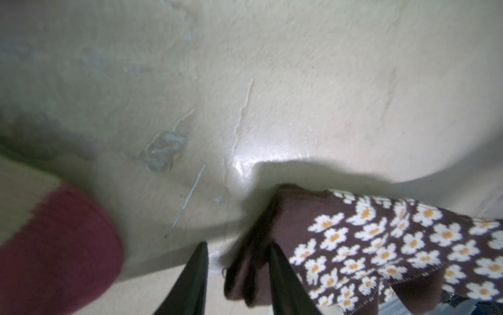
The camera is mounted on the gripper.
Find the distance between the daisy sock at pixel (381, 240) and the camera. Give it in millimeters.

122 millimetres

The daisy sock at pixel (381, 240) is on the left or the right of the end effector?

Right

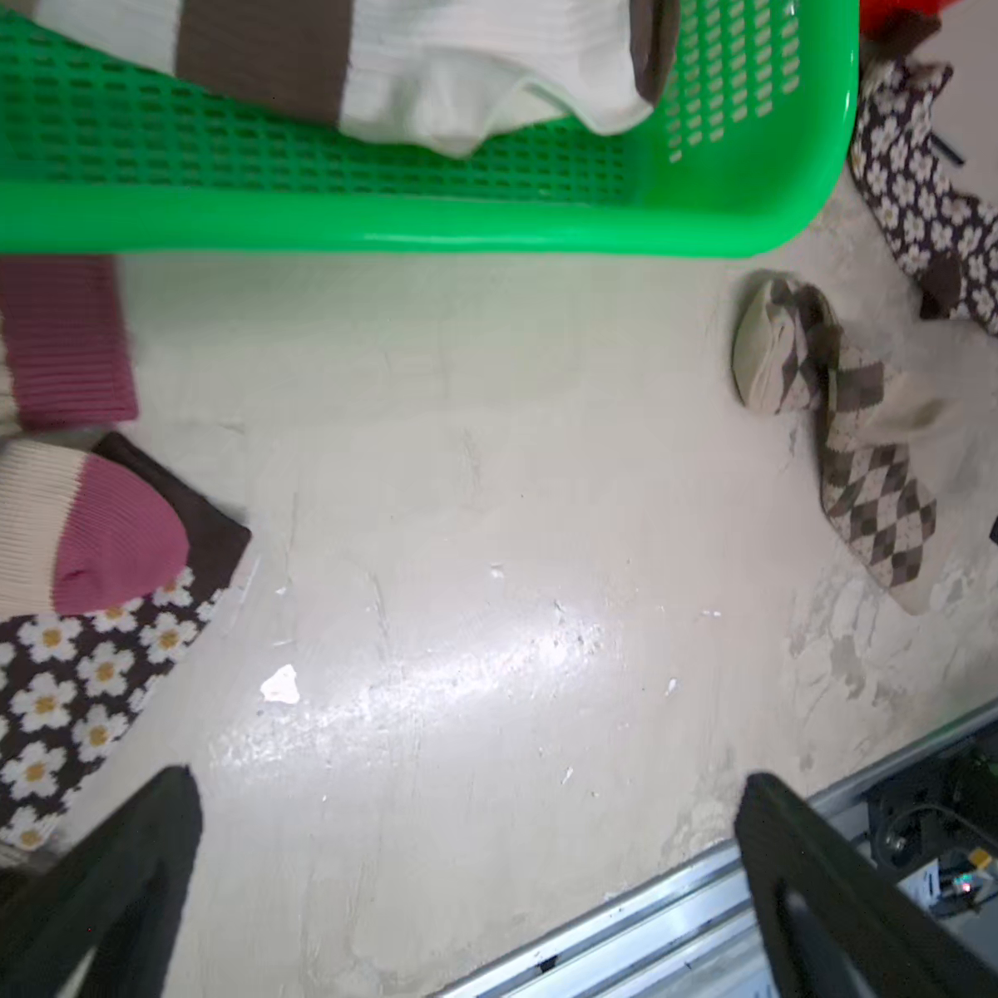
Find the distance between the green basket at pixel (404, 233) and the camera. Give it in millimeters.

163 millimetres

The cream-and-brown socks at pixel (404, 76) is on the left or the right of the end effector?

Left

